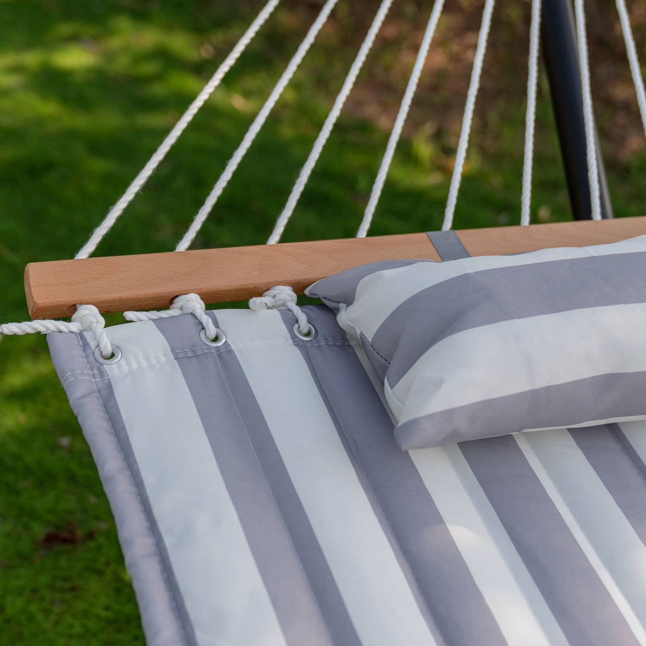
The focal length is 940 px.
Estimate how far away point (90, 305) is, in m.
0.863
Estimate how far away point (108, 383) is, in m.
0.826
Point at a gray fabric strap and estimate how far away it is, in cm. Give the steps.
Position in the image: (447, 245)
Edge pixels: (426, 231), (468, 257)
Size in the image = sqrt((468 - 426)^2 + (257 - 231)^2) = 49 px
Physical size ≈ 5.2 cm
Depth = focal length * physical size / size in the image = 940 * 5.2 / 49 = 99.8 cm
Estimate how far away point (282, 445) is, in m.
0.829
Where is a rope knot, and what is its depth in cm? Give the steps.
Position in the image: (282, 303)
Edge pixels: (263, 294), (313, 328)
Size in the image = sqrt((313 - 263)^2 + (328 - 294)^2) = 60 px
Physical size ≈ 5.9 cm
Depth = focal length * physical size / size in the image = 940 * 5.9 / 60 = 92.4 cm
